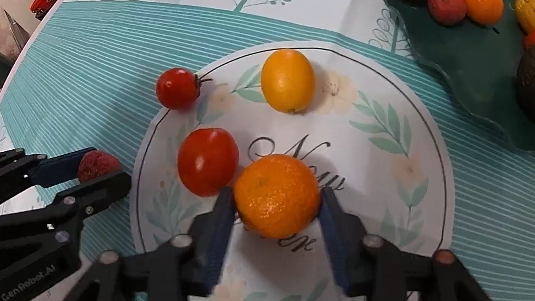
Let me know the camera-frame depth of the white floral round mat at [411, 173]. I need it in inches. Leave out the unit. 5.0
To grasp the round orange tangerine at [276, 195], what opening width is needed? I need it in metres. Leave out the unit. 0.037
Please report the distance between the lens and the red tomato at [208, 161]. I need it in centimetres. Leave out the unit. 12.0
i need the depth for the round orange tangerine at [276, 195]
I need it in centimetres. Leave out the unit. 10.1
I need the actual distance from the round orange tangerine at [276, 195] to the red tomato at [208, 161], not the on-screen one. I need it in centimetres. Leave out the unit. 4.0
